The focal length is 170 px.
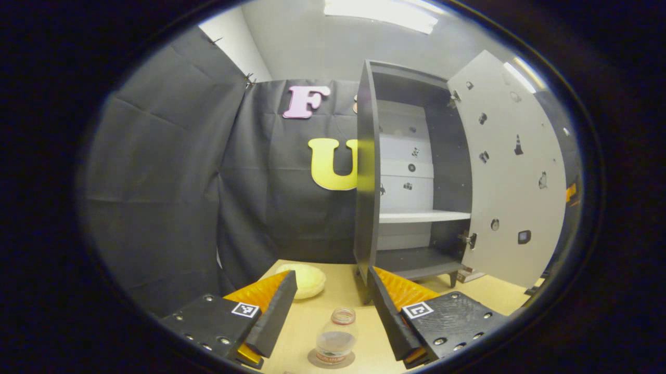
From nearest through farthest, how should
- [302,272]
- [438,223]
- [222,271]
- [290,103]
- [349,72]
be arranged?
[302,272] < [438,223] < [222,271] < [290,103] < [349,72]

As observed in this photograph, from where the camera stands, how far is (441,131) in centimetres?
60.8

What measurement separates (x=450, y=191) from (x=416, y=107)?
56.3cm

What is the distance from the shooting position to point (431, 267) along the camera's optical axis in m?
0.443

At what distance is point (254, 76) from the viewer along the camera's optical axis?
39.97 inches

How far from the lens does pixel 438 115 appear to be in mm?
602

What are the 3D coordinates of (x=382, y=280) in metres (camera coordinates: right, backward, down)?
(0.041, -0.115, 0.085)

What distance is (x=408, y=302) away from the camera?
7.8 cm

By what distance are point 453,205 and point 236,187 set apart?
104.6cm

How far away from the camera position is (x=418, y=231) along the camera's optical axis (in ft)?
2.209

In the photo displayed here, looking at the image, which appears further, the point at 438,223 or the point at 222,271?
the point at 222,271

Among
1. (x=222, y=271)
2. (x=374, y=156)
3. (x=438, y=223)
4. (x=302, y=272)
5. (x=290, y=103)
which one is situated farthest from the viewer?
(x=290, y=103)

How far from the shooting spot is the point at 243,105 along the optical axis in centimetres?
85.3

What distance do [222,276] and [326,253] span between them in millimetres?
674

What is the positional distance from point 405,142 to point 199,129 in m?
1.088

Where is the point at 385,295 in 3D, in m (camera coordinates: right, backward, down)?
(0.038, -0.091, 0.085)

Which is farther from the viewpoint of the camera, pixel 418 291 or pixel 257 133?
pixel 257 133

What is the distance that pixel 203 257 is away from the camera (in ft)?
1.917

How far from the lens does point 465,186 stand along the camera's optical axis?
18.58 inches

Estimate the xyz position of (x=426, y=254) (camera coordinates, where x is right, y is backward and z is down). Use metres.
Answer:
(0.392, -0.559, 0.304)

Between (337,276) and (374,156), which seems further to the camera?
(337,276)

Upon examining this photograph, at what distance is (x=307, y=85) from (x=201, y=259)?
1.390m

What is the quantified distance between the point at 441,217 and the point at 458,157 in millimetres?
310
